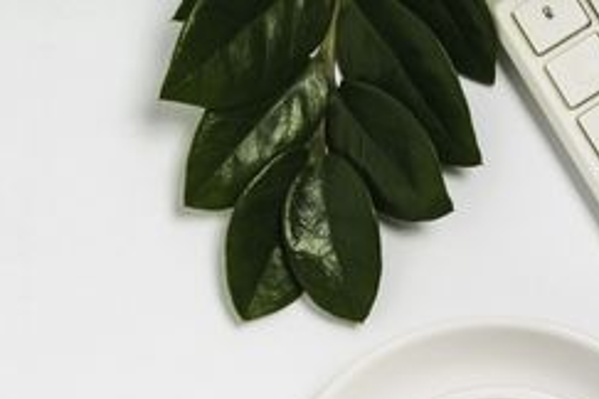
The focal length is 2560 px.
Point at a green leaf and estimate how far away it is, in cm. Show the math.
Position in the image: (262, 242)
Edge pixels: (250, 318), (279, 156)
Apparent size = √((279 - 250)² + (318 - 156)²) = 165 px
True size ≈ 5.1 cm
Depth = focal length · true size / apparent size = 2560 · 5.1 / 165 = 79.1 cm
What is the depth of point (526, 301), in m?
0.81
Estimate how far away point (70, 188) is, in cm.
82.0
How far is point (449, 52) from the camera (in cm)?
79.0
